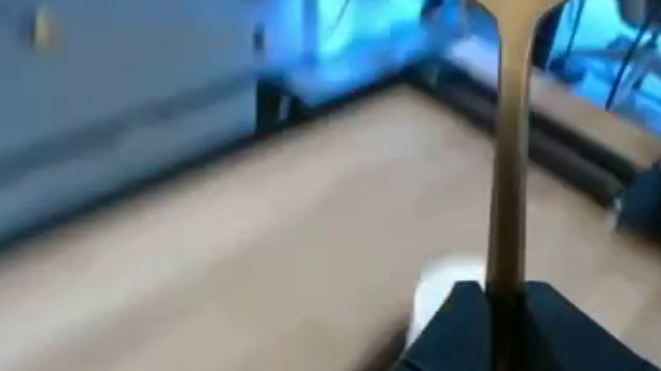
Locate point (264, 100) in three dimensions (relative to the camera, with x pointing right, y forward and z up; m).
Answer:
(-0.071, 0.723, 0.095)

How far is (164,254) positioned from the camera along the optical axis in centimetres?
54.2

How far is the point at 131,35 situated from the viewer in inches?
100.98

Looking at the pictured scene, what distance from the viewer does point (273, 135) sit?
0.671 metres

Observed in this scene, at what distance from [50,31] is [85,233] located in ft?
7.352

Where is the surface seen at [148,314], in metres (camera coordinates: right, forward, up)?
(-0.135, 0.495, -0.098)

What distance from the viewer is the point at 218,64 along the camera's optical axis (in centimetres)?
244.8

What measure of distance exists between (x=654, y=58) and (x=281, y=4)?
1.615 metres

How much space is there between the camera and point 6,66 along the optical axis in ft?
7.696

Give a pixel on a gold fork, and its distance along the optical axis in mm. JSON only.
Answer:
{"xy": [510, 81], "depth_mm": 106}

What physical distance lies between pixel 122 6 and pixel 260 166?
236.6 cm

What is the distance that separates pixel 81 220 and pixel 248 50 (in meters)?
2.058

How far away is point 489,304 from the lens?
0.090m

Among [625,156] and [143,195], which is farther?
[625,156]

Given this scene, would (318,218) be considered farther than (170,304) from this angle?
Yes

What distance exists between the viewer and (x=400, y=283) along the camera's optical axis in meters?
0.526

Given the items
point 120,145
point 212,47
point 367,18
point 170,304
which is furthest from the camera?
point 367,18

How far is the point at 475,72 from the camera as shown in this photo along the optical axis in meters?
0.784
